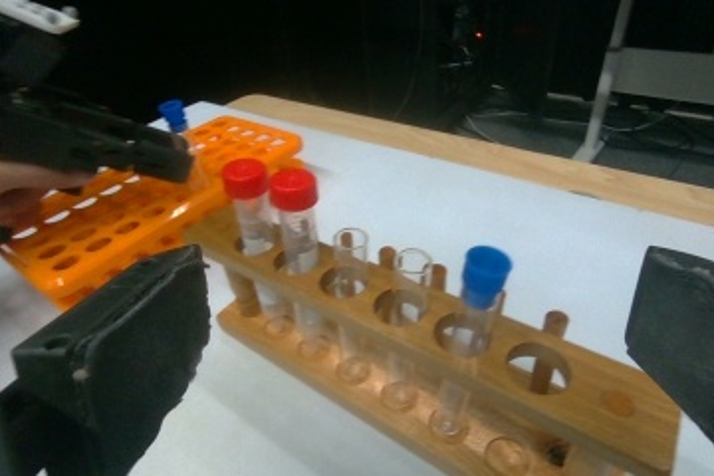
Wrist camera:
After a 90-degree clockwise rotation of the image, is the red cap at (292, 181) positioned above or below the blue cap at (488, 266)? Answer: above
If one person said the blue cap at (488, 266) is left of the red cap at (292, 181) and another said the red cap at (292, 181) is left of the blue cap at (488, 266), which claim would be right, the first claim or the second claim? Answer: the second claim
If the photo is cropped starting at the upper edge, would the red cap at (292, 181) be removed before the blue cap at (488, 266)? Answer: yes
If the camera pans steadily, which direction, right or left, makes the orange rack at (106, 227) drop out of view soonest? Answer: right
